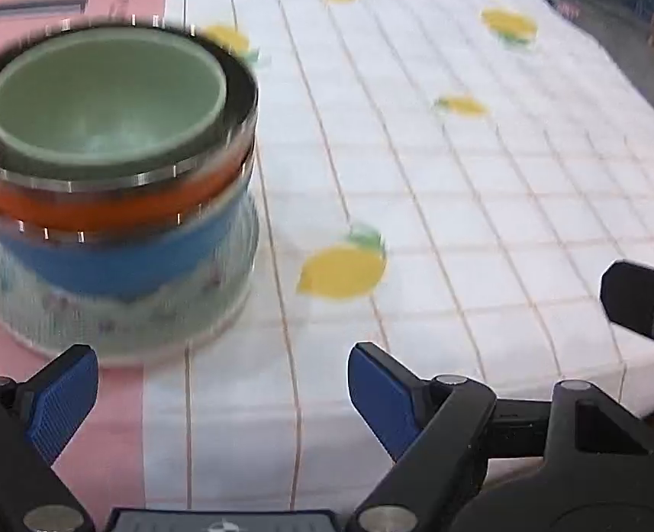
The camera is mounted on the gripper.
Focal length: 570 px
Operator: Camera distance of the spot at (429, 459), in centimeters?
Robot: I'd estimate 8 cm.
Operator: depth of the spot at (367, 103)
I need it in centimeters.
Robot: It's about 44 cm away.
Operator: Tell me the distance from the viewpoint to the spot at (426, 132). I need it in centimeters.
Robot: The depth is 42 cm.
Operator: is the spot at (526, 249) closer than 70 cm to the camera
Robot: yes
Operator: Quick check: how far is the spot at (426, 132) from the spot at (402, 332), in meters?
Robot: roughly 0.19 m
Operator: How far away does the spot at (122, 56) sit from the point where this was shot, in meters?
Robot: I'd say 0.23 m.
